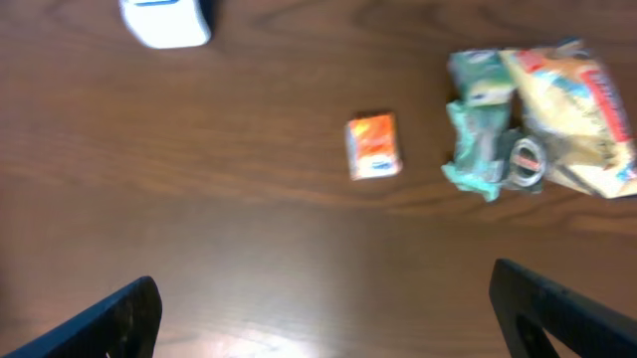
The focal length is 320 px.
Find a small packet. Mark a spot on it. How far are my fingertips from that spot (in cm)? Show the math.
Where the fingertips would meet: at (314, 296), depth ~ 9.5 cm
Small packet: at (370, 130), depth ~ 39.4 cm
Ahead = object depth - fingertip depth = 39.4 - 9.5 = 29.9 cm
Right of the fingertips ~ 6.7 cm
Down from the fingertips ~ -9.2 cm
Straight-line distance = sqrt(ahead**2 + right**2 + down**2) = sqrt(29.9**2 + 6.7**2 + (-9.2)**2) = 32.0 cm
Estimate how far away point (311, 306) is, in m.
0.41
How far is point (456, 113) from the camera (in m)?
0.40
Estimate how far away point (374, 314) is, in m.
0.40
